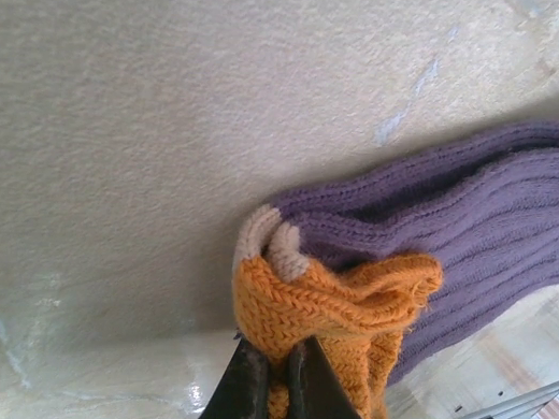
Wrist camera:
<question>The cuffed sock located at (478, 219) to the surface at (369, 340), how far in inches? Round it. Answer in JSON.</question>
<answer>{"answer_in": 2}</answer>
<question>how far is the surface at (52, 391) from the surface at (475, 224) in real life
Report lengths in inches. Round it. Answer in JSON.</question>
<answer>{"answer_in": 4}</answer>
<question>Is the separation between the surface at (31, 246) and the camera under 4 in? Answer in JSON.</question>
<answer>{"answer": true}</answer>
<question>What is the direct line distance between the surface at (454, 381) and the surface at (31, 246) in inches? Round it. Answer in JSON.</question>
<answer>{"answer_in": 10}</answer>
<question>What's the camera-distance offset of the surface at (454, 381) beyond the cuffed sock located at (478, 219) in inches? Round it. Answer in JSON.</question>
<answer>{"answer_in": 5}</answer>
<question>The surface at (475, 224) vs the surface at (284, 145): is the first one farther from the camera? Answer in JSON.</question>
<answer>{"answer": true}</answer>
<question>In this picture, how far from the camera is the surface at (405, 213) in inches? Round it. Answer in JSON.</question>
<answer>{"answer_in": 4}</answer>
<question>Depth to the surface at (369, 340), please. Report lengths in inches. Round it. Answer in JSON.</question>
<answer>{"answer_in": 4}</answer>
